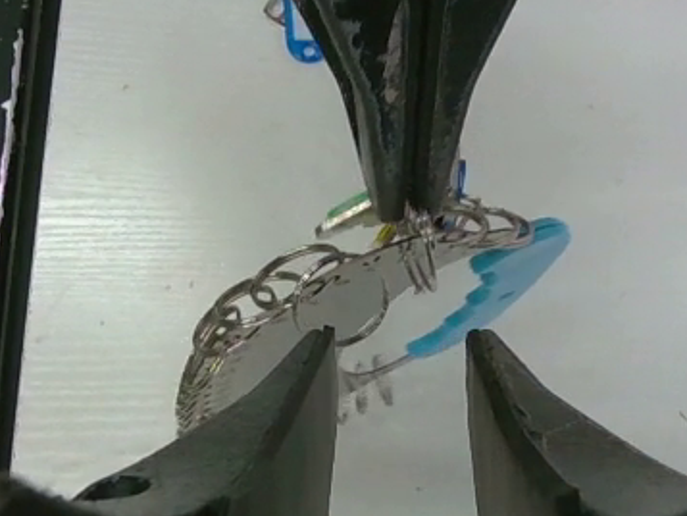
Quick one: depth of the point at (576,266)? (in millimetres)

Approx. 365 mm.

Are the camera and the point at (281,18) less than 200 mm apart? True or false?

False.

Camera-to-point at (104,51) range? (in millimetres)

Approx. 368 mm.

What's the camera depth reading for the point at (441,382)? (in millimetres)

Approx. 345 mm.

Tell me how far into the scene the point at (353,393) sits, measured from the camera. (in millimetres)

Approx. 339 mm.

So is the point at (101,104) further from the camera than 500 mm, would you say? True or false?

False.

